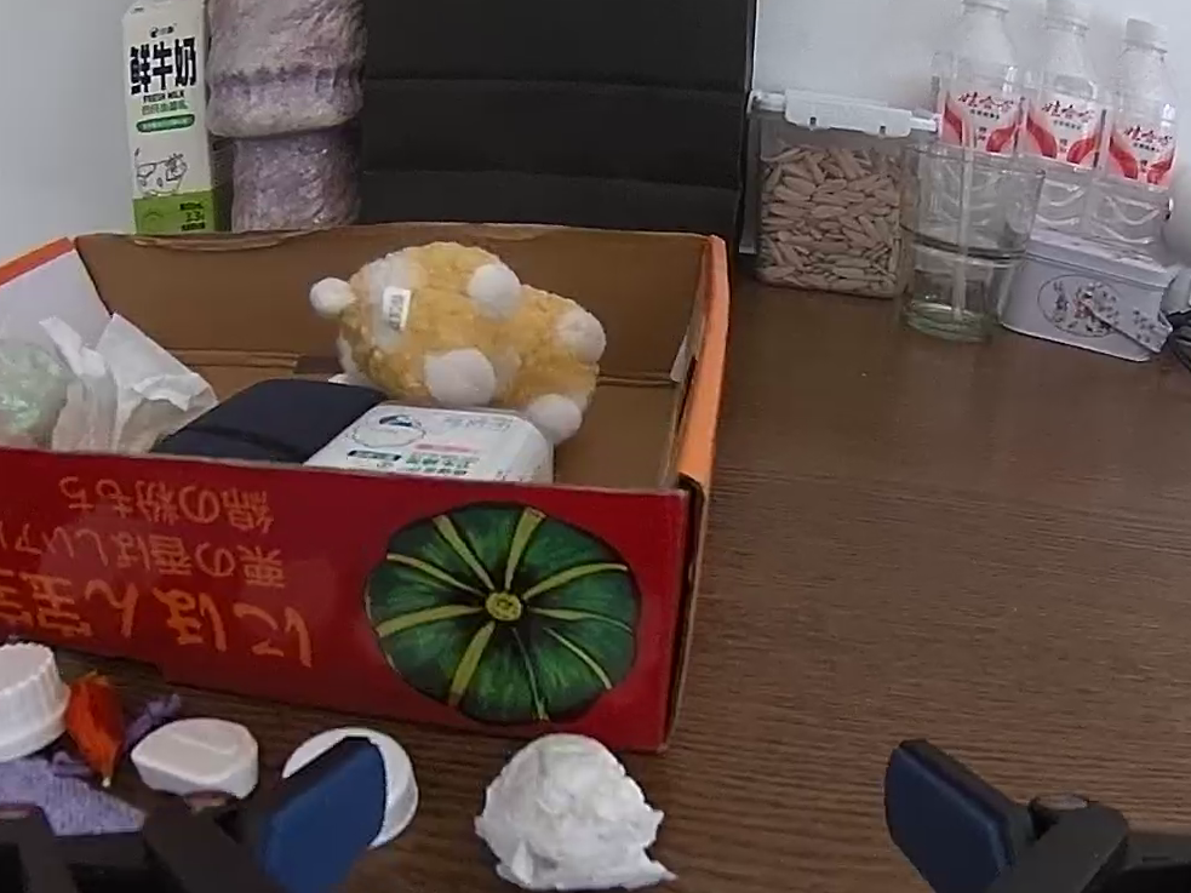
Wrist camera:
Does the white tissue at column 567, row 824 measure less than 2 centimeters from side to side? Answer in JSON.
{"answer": false}
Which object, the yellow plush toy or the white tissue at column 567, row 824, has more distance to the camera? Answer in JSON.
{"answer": "yellow plush toy"}
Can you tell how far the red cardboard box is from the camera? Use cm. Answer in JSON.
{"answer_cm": 18.8}
